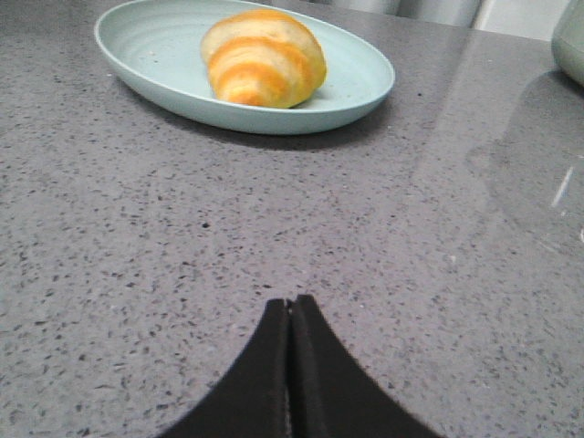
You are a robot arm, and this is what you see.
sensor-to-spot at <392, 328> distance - 6.8 in
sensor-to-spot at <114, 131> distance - 9.6 in
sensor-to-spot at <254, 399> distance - 2.8 in
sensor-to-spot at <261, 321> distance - 3.9 in
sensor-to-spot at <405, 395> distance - 5.9 in
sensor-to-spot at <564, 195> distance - 10.9 in
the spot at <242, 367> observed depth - 3.2 in
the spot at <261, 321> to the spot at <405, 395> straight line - 3.1 in
